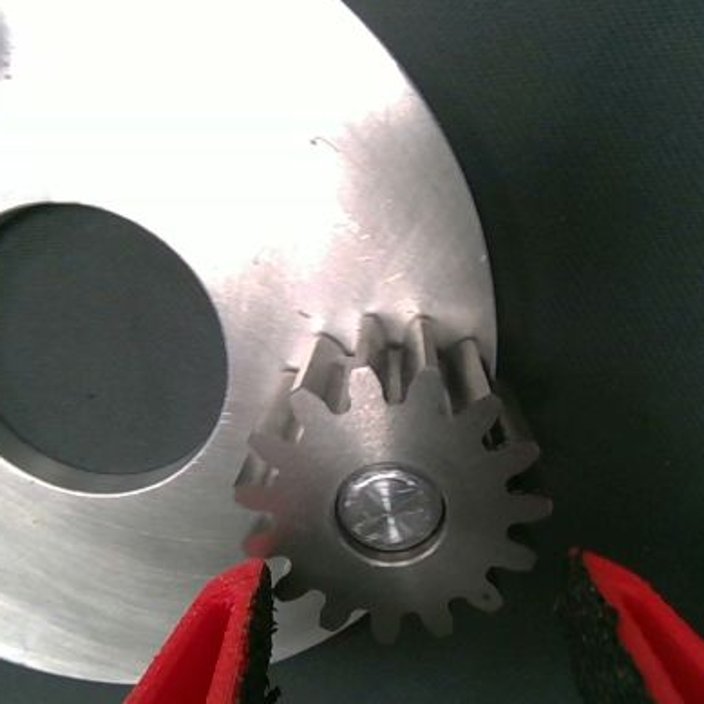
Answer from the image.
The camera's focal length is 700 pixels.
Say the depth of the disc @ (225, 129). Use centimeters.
About 10.0 centimeters.
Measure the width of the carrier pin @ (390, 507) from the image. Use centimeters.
About 1.4 centimeters.
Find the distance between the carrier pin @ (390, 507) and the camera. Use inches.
Somewhere near 3.6 inches.
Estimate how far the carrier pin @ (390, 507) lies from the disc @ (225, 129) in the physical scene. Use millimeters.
The distance is about 59 millimeters.
